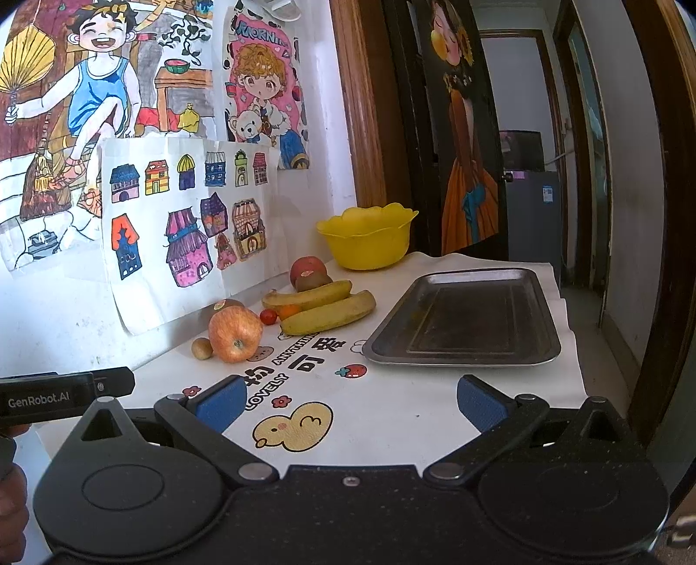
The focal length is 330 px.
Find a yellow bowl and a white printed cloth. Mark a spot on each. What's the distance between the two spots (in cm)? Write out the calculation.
Yellow bowl: pixel (368, 237), depth: about 59.9 cm
White printed cloth: pixel (391, 404), depth: about 26.3 cm
Difference across the image: about 20.5 cm
Depth difference = 59.9 - 26.3 = 33.6 cm
Total distance = sqrt(difference across the image^2 + depth difference^2) = sqrt(20.5^2 + 33.6^2) = 39.4 cm
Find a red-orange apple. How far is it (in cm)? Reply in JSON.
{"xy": [235, 332], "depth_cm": 34.0}
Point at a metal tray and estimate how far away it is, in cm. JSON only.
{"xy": [465, 317], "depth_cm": 39.7}
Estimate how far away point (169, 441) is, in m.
0.07
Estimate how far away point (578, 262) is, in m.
2.01
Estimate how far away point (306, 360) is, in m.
0.35
